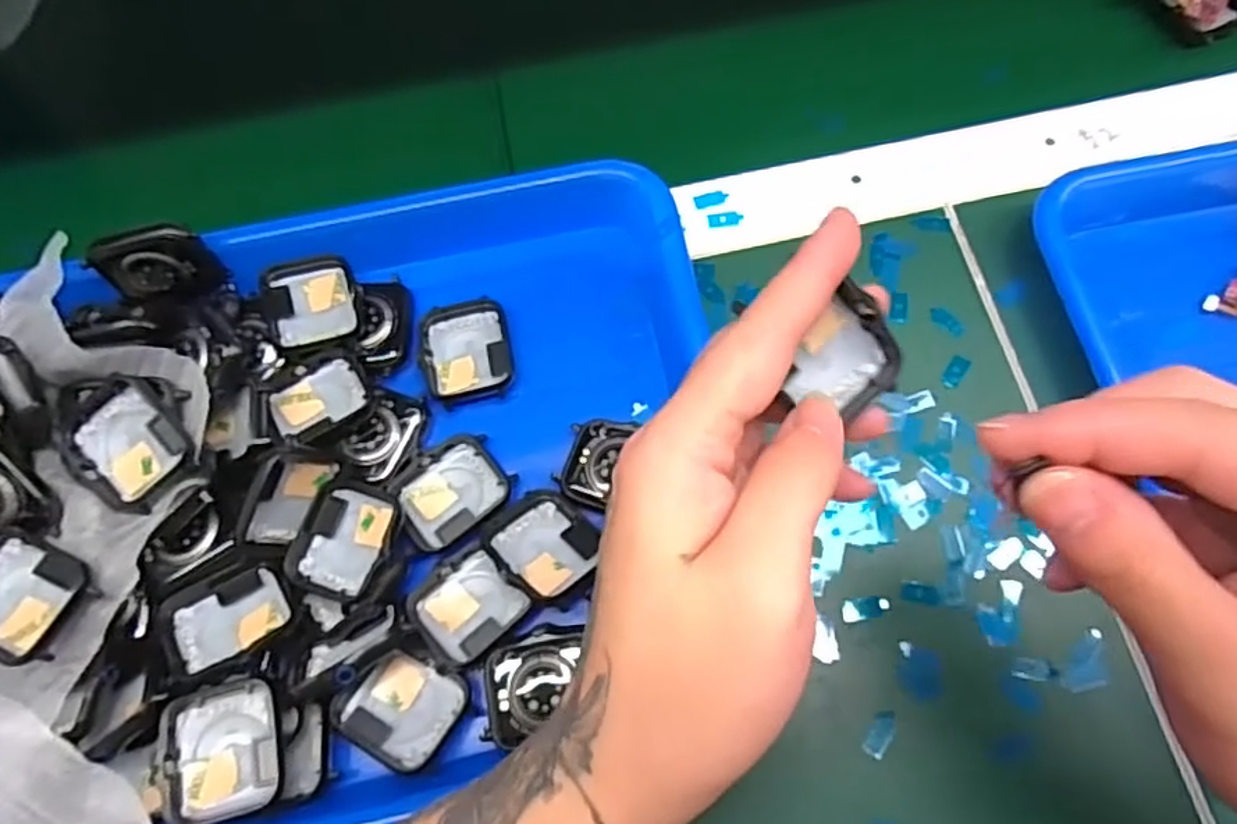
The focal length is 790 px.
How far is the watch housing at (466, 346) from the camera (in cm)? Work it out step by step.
Opposite edges: (456, 305), (475, 399)
True size: about 4.2 cm
Size in pixels = sqrt((475 - 456)^2 + (399 - 305)^2) = 96 px
Distance from the camera = focal length * true size / size in pixels = 790 * 4.2 / 96 = 34.6 cm
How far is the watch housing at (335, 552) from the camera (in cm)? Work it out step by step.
Opposite edges: (374, 492), (315, 594)
True size: about 4.6 cm
Size in pixels = sqrt((374 - 315)^2 + (594 - 492)^2) = 118 px
Distance from the camera = focal length * true size / size in pixels = 790 * 4.6 / 118 = 30.8 cm
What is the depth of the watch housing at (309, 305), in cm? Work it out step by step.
Opposite edges: (262, 315), (357, 291)
True size: about 4.1 cm
Size in pixels = sqrt((357 - 262)^2 + (315 - 291)^2) = 98 px
Distance from the camera = focal length * true size / size in pixels = 790 * 4.1 / 98 = 33.1 cm
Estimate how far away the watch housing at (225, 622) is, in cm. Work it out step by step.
Opposite edges: (162, 644), (288, 599)
True size: about 4.9 cm
Size in pixels = sqrt((288 - 162)^2 + (644 - 599)^2) = 134 px
Distance from the camera = focal length * true size / size in pixels = 790 * 4.9 / 134 = 28.9 cm
